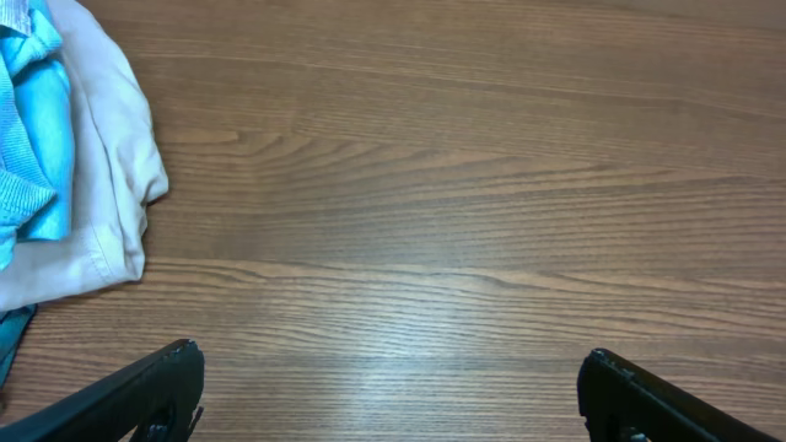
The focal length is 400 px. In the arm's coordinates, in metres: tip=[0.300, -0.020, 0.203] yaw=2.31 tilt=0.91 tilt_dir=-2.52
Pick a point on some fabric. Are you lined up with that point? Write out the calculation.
Fabric: pixel (58, 269)
Spot straight below the gripper: (346, 395)
Error right in the picture ~ -0.190 m
Error up in the picture ~ 0.069 m
Picture right, in the arm's axes = (cos(yaw), sin(yaw)) = (cos(2.31), sin(2.31)) = (-0.674, 0.739)
Picture up, in the arm's axes = (-sin(yaw), cos(yaw)) = (-0.739, -0.674)
Move = error right * picture right + error up * picture up = -0.190 * (-0.674, 0.739) + 0.069 * (-0.739, -0.674) = (0.077, -0.187) m
New position = tip + move = (0.300, -0.020) + (0.077, -0.187) = (0.377, -0.207) m
Distance to move = sqrt(0.077**2 + (-0.187)**2) = 0.202 m
Lined up (within 0.02 m)? 0.202 >= 0.02, so no
